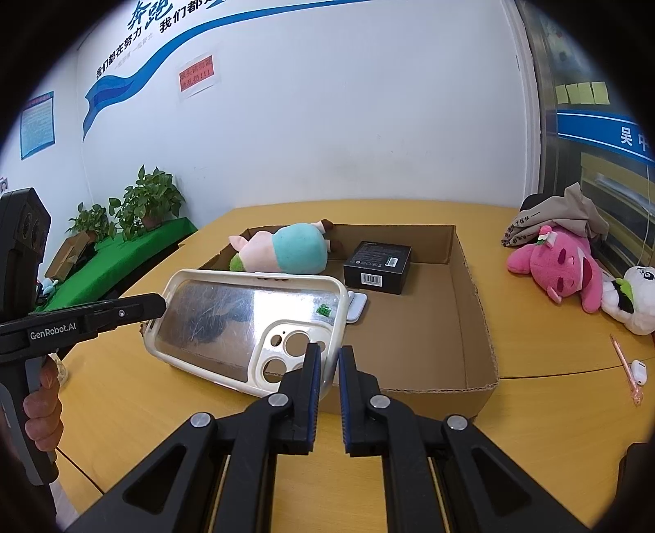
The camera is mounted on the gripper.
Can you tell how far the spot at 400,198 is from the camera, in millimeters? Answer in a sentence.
Looking through the camera, the spot at 400,198 is about 926 millimetres away.
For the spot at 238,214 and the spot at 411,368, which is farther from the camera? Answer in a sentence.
Of the spot at 238,214 and the spot at 411,368, the more remote from the camera is the spot at 238,214.
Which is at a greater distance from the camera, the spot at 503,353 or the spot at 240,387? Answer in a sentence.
For the spot at 503,353 versus the spot at 240,387, the deeper object is the spot at 503,353.
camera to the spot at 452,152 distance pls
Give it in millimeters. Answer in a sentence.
In this image, the depth of the spot at 452,152 is roughly 765 millimetres.
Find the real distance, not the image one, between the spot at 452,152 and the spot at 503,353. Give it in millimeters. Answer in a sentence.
From the spot at 452,152 to the spot at 503,353 it is 791 millimetres.
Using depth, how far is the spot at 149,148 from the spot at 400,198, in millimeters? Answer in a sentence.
Between the spot at 149,148 and the spot at 400,198, the distance is 1408 millimetres.
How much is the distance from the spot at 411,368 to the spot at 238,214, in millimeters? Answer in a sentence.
A string stretched from the spot at 411,368 to the spot at 238,214 would measure 986 millimetres.
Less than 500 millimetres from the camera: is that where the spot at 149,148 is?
No.
